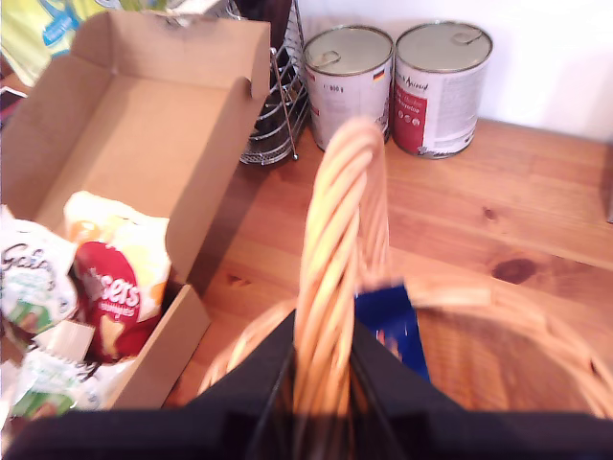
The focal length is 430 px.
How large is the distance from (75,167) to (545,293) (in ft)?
1.562

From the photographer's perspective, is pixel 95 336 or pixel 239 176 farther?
pixel 239 176

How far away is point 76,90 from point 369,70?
0.305m

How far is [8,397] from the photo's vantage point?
0.334 meters

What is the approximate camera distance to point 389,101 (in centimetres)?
51.0

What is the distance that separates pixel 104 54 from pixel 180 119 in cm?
12.2

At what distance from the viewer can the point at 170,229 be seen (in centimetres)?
33.6

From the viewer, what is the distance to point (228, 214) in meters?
0.502

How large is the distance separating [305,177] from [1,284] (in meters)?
0.319

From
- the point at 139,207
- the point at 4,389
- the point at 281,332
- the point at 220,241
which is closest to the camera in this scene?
the point at 281,332

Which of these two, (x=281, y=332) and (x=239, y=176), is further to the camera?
(x=239, y=176)

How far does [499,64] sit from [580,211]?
0.187 meters

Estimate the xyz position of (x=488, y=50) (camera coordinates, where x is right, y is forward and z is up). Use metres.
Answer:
(0.181, 0.447, 0.187)

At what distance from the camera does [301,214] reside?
1.606ft

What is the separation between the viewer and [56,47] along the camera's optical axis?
0.609m

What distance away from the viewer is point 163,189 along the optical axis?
16.06 inches

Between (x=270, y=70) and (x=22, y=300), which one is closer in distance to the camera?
(x=22, y=300)

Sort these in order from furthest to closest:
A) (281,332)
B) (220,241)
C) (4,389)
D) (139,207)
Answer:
(220,241)
(139,207)
(4,389)
(281,332)

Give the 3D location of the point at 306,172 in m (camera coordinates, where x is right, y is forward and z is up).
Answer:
(-0.007, 0.533, 0.074)

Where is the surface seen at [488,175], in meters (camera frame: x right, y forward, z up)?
(0.200, 0.494, 0.064)

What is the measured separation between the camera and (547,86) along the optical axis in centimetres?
49.2

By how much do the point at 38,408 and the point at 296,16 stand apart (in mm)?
490

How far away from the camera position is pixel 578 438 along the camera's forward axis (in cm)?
5.2
